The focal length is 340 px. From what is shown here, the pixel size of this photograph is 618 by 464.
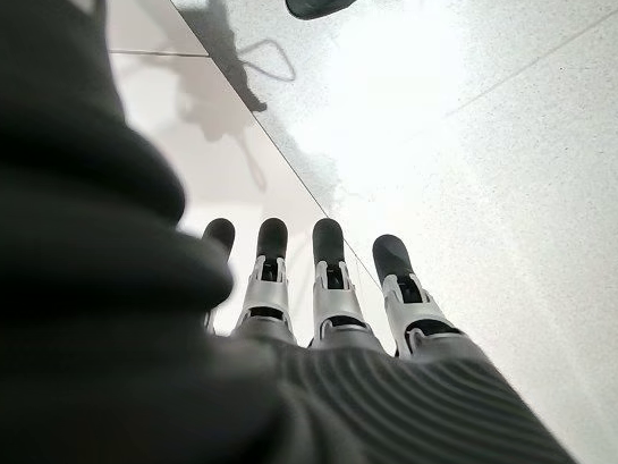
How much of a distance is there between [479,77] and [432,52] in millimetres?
81

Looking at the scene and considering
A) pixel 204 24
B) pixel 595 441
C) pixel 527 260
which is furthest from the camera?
pixel 595 441

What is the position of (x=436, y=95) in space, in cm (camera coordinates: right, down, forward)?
(19.6, -21.3, 55.1)

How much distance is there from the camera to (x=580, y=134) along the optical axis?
22.37 inches

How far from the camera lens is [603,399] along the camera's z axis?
0.792 m

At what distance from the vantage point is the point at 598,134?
56.6 cm

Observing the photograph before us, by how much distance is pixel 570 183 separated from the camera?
1.972 feet

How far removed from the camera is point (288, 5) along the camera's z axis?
48.7 centimetres

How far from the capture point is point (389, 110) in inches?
22.15

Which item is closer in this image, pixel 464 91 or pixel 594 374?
pixel 464 91

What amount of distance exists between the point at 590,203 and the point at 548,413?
1.601 ft

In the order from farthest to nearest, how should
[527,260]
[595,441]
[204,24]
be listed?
[595,441] > [527,260] > [204,24]

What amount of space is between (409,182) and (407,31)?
9.21 inches

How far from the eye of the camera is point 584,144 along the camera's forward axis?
574mm

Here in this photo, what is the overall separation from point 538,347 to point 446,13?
25.48 inches

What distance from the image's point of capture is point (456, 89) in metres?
0.547

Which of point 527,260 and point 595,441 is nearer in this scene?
point 527,260

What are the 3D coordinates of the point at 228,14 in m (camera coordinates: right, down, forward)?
(-0.125, -0.340, 0.507)

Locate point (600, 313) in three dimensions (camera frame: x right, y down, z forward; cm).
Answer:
(54.3, 15.3, 70.2)

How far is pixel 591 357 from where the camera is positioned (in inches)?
29.37

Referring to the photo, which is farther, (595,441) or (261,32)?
(595,441)

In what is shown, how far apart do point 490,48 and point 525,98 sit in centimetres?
9.5

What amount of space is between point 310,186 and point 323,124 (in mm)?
112
